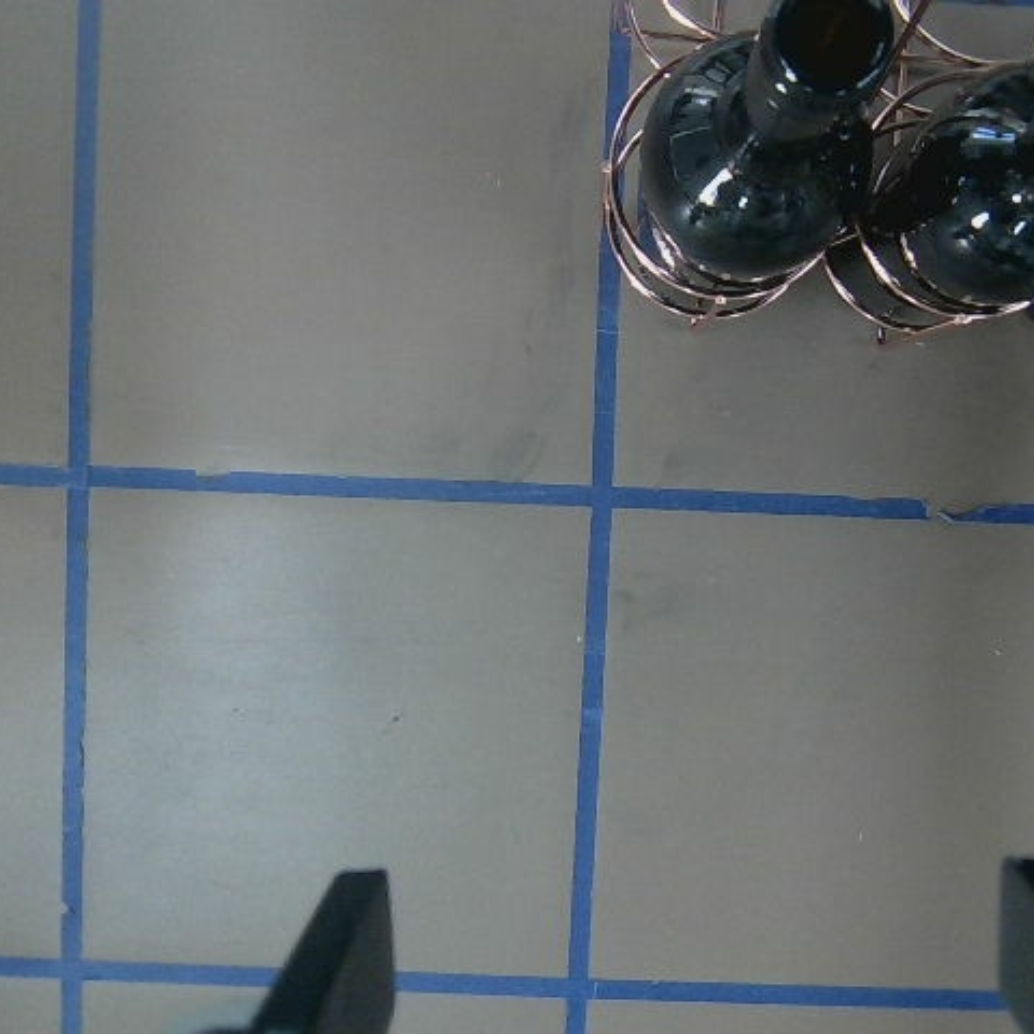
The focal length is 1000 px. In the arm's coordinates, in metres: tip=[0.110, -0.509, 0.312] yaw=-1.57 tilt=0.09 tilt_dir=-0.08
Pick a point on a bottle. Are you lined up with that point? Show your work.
Bottle: at (755, 130)
Where the gripper would land: (638, 635)
Error right in the image ≈ 0.027 m
Error up in the image ≈ 0.159 m
Image right, in the arm's axes = (cos(yaw), sin(yaw)) = (cos(-1.57), sin(-1.57)) = (0.001, -1.000)
Image up, in the arm's axes = (-sin(yaw), cos(yaw)) = (1.000, 0.001)
Move = error right × image right + error up × image up = 0.027 × (0.001, -1.000) + 0.159 × (1.000, 0.001) = (0.159, -0.027) m
Goal = tip + move = (0.110, -0.509) + (0.159, -0.027) = (0.269, -0.536) m
Length of the move = √(0.159² + (-0.027)²) = 0.161 m
Lined up (within 0.02 m)? 0.161 ≥ 0.02, so no
